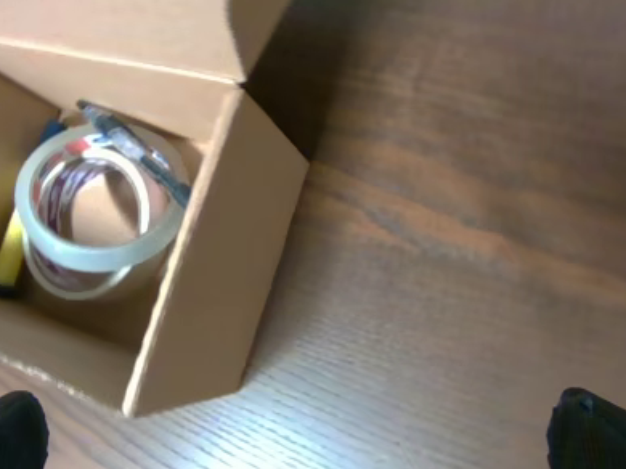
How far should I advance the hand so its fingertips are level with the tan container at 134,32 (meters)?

about 0.174 m

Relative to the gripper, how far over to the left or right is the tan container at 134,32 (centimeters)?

7.1 cm left

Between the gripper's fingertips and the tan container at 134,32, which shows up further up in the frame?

the tan container at 134,32

